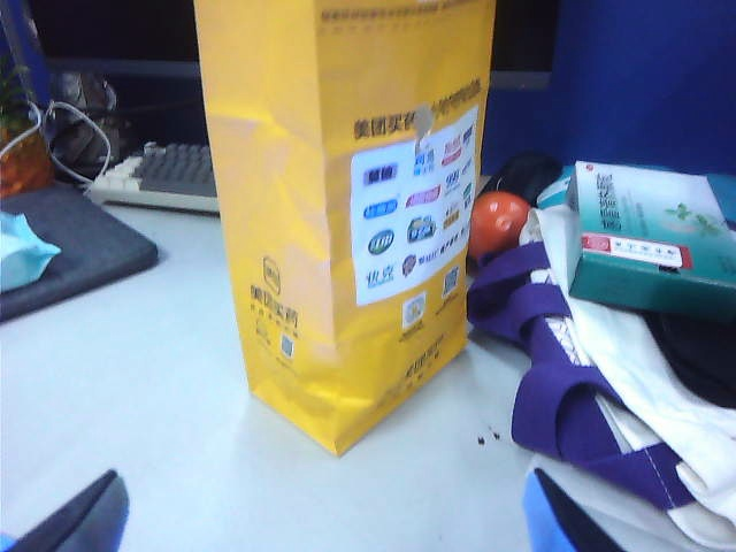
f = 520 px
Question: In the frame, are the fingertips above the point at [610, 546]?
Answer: Yes.

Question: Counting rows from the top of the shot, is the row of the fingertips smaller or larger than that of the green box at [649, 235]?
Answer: Larger.

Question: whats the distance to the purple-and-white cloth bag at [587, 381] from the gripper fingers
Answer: 240 millimeters.

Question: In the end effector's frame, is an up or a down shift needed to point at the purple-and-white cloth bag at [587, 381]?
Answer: Down.

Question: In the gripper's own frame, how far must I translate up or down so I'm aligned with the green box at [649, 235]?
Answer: 88 millimeters down.

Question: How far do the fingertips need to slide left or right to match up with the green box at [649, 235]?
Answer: 197 millimeters right.

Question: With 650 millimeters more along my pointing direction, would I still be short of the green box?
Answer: No.

